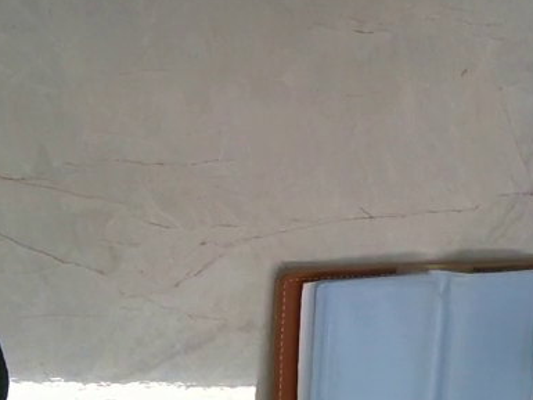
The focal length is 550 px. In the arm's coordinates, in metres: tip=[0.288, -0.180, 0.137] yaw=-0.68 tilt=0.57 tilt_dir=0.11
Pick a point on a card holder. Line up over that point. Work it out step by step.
Card holder: pixel (427, 373)
Where the gripper would land: (135, 237)
Offset right in the picture ~ 0.127 m
Offset up in the picture ~ -0.071 m
Picture right, in the arm's axes = (cos(yaw), sin(yaw)) = (cos(-0.68), sin(-0.68)) = (0.778, -0.629)
Picture up, in the arm's axes = (-sin(yaw), cos(yaw)) = (0.629, 0.778)
Move = offset right * picture right + offset up * picture up = 0.127 * (0.778, -0.629) + (-0.071) * (0.629, 0.778) = (0.054, -0.135) m
Target = tip + move = (0.288, -0.180) + (0.054, -0.135) = (0.342, -0.315) m
Distance to move = sqrt(0.054**2 + (-0.135)**2) = 0.145 m
Lined up already (within 0.02 m)? 0.145 >= 0.02, so no
